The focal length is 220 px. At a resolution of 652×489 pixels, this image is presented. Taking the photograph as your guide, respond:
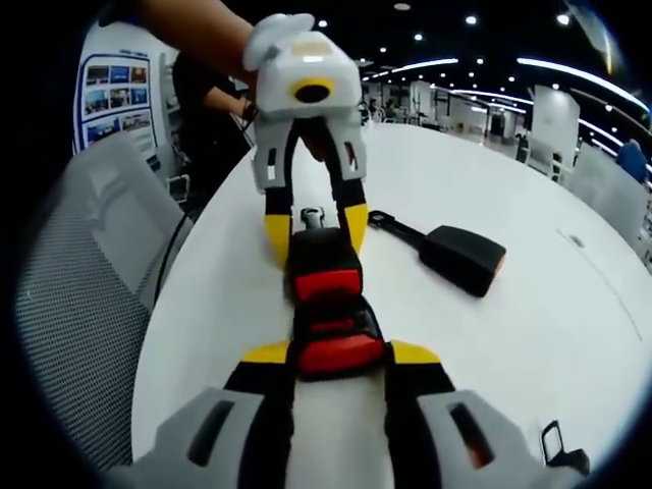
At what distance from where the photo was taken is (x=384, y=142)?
683 mm

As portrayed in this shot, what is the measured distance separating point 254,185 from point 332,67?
0.309 meters

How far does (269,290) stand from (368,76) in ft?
22.304

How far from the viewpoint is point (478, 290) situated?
0.468 feet

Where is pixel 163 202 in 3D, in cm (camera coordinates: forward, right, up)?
(23.0, -24.4, 6.8)

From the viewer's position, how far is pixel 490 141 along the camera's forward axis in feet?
12.884

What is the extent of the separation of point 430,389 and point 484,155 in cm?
93.4

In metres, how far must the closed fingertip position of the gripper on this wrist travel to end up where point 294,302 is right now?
0.053

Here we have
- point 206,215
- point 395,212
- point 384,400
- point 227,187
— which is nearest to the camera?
point 384,400

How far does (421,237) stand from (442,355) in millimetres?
119

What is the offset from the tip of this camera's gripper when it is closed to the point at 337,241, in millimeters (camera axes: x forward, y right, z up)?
(46, -1, 68)

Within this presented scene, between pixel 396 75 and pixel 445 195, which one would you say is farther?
pixel 396 75

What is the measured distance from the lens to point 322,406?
0.097 meters

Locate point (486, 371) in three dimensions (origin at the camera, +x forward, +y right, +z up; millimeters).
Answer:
(98, 101, -81)

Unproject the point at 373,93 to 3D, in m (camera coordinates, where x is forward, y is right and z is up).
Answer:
(4.881, 1.122, 4.470)

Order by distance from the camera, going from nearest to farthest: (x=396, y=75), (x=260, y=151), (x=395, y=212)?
1. (x=260, y=151)
2. (x=395, y=212)
3. (x=396, y=75)

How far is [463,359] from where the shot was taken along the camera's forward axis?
11.0 cm

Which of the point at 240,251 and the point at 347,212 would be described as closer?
the point at 347,212

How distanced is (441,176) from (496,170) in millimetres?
306

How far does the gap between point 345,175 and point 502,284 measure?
17.8cm

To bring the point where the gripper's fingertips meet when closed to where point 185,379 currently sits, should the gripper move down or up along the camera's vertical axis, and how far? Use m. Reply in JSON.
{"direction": "down", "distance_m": 0.027}

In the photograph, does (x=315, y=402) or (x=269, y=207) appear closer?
(x=315, y=402)

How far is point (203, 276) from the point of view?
0.598ft

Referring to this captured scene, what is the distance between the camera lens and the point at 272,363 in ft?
0.267

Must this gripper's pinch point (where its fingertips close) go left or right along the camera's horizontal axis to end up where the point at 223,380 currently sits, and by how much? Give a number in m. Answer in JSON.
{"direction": "left", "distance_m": 0.075}

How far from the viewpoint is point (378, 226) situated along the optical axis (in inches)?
9.25

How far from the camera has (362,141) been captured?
0.555ft
